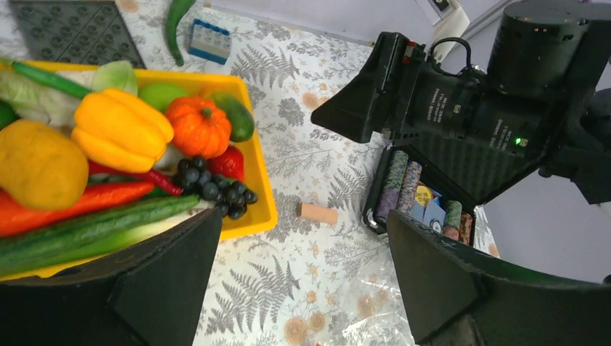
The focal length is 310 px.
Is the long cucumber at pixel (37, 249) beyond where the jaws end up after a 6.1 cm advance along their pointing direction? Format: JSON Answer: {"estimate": false}
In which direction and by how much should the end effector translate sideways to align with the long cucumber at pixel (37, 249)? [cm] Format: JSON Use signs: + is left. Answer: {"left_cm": 24.6}
